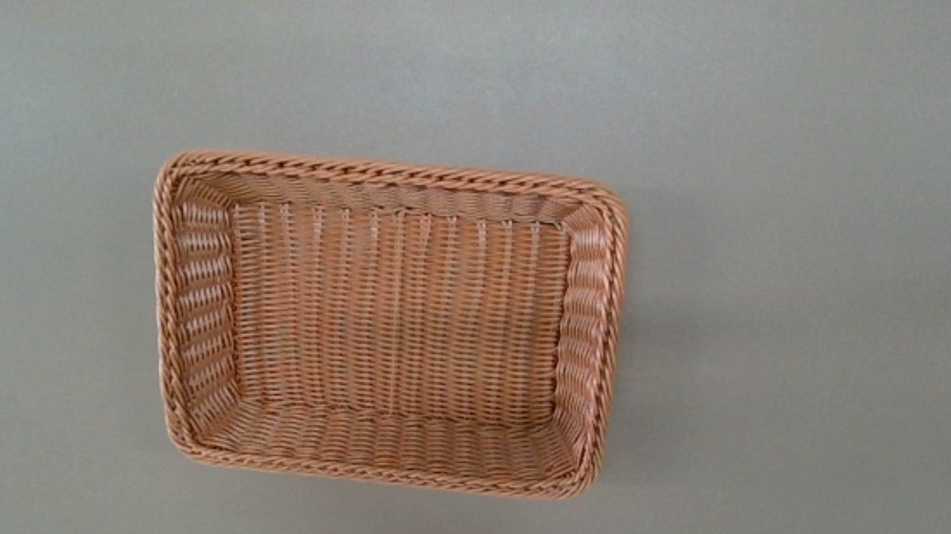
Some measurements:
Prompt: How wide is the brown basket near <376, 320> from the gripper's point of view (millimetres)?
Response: 329 mm

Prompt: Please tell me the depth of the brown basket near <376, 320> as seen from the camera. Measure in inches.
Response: 21.8 in

